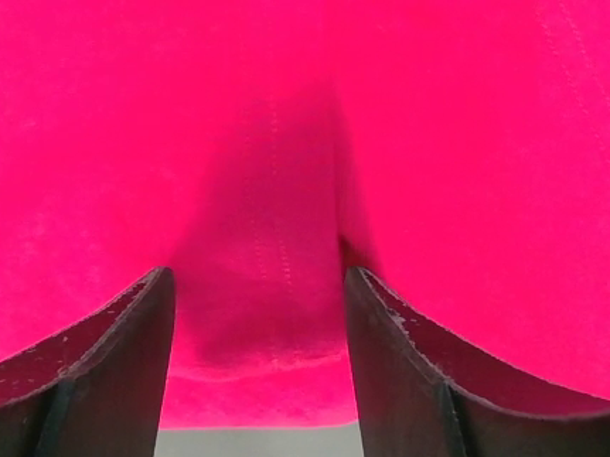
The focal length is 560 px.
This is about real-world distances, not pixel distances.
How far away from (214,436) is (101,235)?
0.303 feet

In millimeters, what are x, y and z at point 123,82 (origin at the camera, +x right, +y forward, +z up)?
(-50, 150, 41)

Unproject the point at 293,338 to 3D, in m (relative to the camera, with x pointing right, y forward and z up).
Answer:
(-0.003, 0.163, -0.032)

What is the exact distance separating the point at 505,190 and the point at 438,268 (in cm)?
3.1

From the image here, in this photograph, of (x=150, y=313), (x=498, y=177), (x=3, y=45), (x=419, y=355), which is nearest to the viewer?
(x=419, y=355)

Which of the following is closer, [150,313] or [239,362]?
[150,313]

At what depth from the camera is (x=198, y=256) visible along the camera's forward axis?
0.524 ft

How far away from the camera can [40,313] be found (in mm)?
159

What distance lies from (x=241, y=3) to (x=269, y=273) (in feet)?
0.248

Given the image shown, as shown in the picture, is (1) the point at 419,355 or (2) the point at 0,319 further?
(2) the point at 0,319

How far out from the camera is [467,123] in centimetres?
16.2

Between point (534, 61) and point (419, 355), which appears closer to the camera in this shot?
point (419, 355)

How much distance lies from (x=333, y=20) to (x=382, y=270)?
0.073 metres

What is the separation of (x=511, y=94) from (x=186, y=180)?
0.096 meters

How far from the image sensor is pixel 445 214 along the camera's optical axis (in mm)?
167

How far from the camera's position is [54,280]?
0.158 meters

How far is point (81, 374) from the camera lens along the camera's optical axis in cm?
7.7

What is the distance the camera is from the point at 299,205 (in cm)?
15.8

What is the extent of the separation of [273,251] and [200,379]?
0.044m

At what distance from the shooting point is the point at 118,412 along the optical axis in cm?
8.9

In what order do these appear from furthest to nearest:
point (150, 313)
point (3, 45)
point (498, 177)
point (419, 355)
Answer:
point (498, 177), point (3, 45), point (150, 313), point (419, 355)

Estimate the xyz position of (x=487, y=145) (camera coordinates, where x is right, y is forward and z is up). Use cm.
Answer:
(5.3, 16.4, 2.4)

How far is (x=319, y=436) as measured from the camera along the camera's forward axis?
0.206 meters
